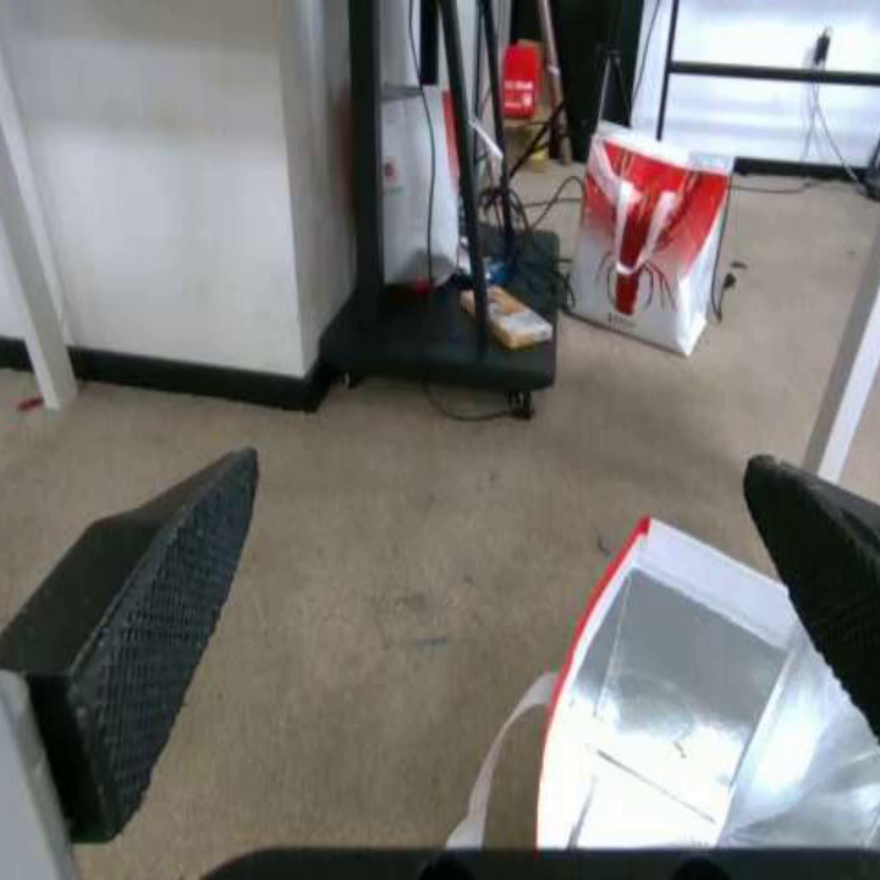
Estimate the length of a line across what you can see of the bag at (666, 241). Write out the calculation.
Physical size ≈ 27.8 cm
Opposite edges: (579, 227), (717, 250)
Apparent size = √((717 − 579)² + (250 − 227)²) = 140 px
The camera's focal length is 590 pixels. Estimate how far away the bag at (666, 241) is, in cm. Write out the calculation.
Distance = focal length × physical size ÷ apparent size = 590 × 27.8 ÷ 140 = 117.2 cm
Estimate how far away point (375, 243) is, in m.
1.003
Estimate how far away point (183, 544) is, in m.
0.088
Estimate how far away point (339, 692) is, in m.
0.617
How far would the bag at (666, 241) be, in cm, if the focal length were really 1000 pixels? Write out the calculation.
Distance = focal length × physical size ÷ apparent size = 1000 × 27.8 ÷ 140 = 198.6 cm
